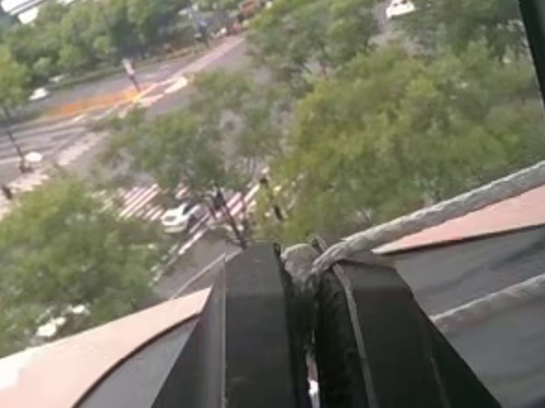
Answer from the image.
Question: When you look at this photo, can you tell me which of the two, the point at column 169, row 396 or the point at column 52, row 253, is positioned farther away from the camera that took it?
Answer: the point at column 52, row 253

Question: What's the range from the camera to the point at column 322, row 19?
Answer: 1020 mm

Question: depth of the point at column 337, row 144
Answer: 1014 mm

